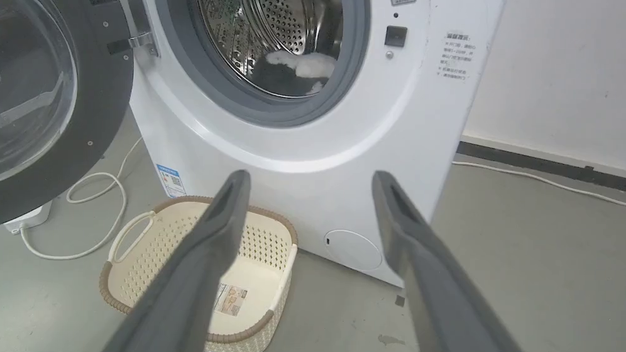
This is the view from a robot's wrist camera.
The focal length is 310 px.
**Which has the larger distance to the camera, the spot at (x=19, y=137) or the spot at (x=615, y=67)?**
the spot at (x=615, y=67)

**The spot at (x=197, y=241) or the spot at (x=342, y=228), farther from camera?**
the spot at (x=342, y=228)

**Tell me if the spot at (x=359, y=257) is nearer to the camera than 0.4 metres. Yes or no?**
no

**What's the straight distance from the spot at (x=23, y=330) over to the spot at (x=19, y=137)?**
~0.428 metres

